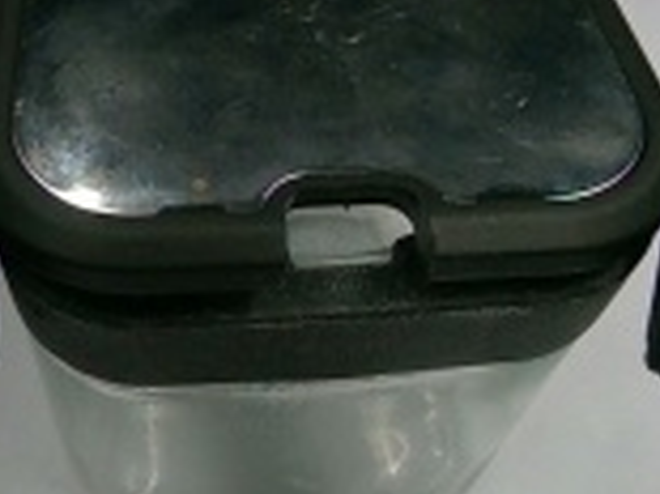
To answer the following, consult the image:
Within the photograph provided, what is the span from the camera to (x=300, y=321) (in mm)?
87

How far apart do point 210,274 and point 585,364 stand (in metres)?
0.12

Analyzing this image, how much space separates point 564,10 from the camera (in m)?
0.09

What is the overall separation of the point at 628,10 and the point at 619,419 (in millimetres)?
114

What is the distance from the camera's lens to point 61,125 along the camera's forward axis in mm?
77

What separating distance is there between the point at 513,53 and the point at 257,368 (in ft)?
0.13

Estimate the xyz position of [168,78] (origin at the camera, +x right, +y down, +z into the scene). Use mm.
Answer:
(-14, -15, 80)

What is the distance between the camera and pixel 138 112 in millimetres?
78

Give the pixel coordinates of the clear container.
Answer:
[308, 440]

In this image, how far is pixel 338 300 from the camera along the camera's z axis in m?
0.09

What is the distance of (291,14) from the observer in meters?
0.09

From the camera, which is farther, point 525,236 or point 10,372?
point 10,372

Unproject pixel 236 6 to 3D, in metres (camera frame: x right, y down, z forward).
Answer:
(-0.009, -0.023, 0.087)

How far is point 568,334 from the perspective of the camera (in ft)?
0.29

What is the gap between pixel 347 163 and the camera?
3.44 inches

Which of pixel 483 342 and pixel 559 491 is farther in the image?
pixel 559 491

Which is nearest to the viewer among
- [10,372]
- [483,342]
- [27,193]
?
[27,193]
